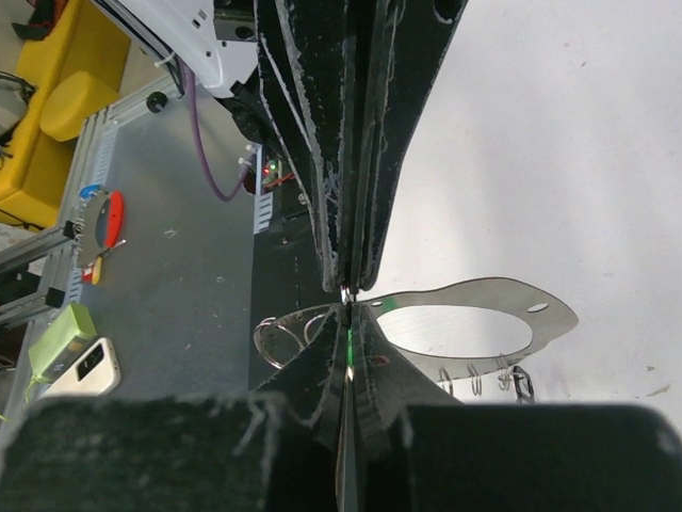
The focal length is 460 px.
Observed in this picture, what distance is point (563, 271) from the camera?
0.39 meters

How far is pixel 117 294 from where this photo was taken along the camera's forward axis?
674mm

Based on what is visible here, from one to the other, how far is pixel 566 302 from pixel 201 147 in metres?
0.55

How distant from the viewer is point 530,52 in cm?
49.6

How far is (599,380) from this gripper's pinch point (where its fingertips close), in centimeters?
28.3

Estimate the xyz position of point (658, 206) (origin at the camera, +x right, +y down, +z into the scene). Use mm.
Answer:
(262, -41, 370)

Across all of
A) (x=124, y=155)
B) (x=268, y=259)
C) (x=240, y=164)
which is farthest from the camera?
(x=124, y=155)

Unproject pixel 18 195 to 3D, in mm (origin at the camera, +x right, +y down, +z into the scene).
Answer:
(-1448, -271, 2094)

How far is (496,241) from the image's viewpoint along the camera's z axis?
1.398 feet

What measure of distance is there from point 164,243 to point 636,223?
0.58m

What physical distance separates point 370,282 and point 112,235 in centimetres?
69.6

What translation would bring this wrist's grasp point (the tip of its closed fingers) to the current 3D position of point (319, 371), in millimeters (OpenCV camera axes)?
(-7, 4, -59)

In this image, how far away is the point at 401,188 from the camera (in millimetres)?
505

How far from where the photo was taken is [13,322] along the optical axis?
30.07 inches

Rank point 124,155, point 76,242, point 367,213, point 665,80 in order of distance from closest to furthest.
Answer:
point 367,213 → point 665,80 → point 76,242 → point 124,155

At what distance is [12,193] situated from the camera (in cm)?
207.7

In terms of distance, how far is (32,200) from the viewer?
211.6 centimetres

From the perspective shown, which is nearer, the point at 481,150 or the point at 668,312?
the point at 668,312

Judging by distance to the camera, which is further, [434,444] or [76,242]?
[76,242]

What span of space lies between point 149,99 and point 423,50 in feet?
2.72

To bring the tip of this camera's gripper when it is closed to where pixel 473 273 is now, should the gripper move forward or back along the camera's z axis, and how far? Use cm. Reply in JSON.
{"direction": "forward", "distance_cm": 27.5}

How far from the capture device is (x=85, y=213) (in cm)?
79.4

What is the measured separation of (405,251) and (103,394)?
1.396ft

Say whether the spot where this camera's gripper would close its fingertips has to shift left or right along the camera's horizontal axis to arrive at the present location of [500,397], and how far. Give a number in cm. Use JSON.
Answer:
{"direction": "right", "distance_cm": 12.7}

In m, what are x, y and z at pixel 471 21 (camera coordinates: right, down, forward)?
(0.160, -0.285, 0.555)

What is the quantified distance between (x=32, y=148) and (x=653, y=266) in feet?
8.26

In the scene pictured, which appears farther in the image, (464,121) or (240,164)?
(240,164)
